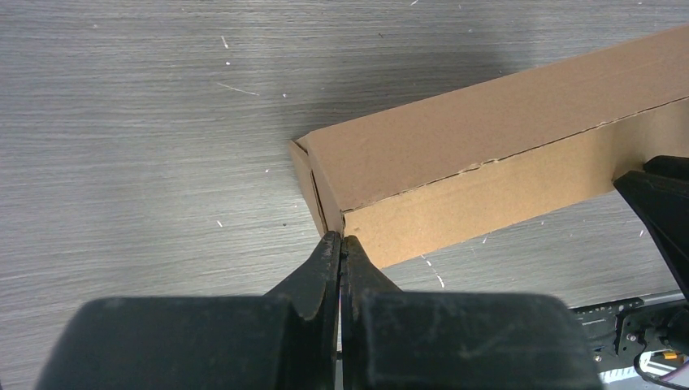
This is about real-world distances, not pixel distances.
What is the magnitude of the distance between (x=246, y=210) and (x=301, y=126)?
99 millimetres

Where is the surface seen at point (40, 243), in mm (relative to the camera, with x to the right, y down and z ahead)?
(-276, 42, 315)

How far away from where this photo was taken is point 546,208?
7.87 inches

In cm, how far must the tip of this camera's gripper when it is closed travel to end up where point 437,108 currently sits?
7.8

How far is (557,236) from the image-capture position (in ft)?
1.424

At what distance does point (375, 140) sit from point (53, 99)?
0.969 feet

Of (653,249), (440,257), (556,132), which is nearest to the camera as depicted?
(556,132)

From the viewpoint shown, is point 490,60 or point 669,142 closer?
point 669,142

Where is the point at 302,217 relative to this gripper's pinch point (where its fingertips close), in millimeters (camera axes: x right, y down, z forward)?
(-40, 3, 210)

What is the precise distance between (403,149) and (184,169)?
0.803ft

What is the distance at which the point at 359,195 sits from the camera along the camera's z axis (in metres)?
0.143

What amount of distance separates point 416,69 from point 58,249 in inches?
14.88

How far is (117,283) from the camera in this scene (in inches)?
13.30

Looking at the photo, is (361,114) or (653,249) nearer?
(361,114)

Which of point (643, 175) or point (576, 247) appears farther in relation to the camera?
point (576, 247)

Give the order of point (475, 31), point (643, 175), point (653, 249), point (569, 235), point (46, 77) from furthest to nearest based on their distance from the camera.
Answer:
point (653, 249) → point (569, 235) → point (475, 31) → point (46, 77) → point (643, 175)

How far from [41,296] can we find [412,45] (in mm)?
426

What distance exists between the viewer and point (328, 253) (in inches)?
4.41

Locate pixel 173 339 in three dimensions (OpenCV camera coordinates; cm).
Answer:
(-1.5, 1.3, 3.1)

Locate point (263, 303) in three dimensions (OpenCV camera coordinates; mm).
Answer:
(-8, 10, 33)

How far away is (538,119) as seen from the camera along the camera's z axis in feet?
0.539

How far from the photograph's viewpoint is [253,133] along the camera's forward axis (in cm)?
33.0

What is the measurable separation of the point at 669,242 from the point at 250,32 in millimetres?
331

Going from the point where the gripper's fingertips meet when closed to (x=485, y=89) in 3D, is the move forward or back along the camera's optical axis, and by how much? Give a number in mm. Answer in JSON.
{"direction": "forward", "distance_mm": 25}

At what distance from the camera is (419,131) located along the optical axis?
0.159 metres

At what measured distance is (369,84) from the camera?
13.43 inches

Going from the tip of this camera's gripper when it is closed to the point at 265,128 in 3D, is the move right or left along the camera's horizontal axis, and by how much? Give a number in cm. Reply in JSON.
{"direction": "left", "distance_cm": 7.2}
